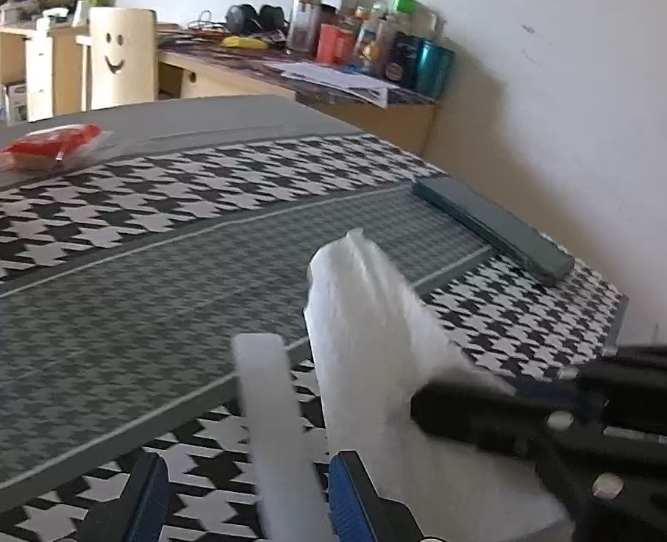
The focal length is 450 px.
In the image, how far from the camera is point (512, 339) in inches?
10.60

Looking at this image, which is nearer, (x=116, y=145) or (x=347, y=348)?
(x=347, y=348)

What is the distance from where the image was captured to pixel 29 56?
4.804 ft

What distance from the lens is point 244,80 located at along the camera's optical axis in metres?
0.77

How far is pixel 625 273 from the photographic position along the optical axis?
0.97m

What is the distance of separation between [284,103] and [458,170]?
2.296 ft

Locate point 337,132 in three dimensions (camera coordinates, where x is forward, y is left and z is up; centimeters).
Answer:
(54.1, -1.0, 17.0)

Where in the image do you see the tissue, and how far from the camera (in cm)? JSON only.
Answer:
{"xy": [383, 349], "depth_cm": 14.6}

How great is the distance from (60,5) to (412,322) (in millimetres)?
2917

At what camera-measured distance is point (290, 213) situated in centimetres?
32.1

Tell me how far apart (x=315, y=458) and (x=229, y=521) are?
4.2 centimetres

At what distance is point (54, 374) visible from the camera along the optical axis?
0.15 metres

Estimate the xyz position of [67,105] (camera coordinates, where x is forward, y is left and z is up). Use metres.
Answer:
(1.485, 0.996, 0.703)

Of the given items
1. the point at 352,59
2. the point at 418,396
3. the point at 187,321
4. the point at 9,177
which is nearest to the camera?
the point at 418,396

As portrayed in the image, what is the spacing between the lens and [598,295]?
0.39 metres

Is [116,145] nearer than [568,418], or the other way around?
[568,418]

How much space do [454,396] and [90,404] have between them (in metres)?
0.13

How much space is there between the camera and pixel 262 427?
0.16 meters
